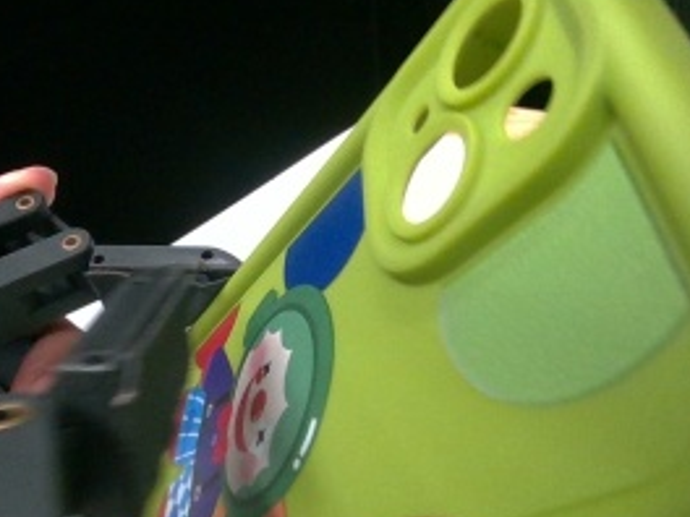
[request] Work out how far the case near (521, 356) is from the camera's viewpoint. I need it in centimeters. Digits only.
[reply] 5.0
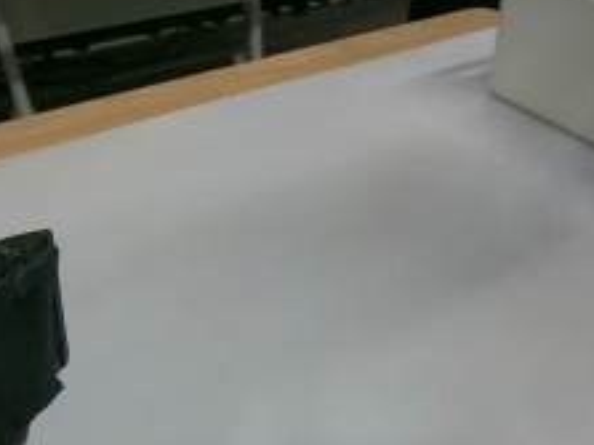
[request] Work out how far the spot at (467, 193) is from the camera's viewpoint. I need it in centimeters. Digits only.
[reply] 35.9
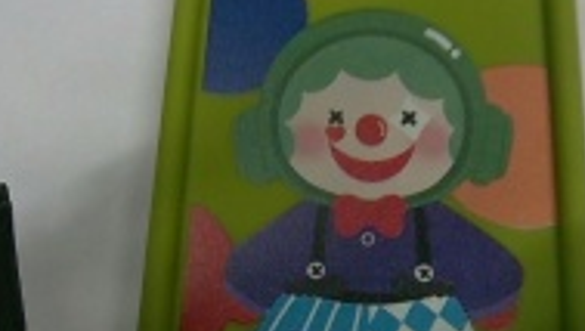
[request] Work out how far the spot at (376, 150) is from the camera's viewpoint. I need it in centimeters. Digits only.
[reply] 11.9
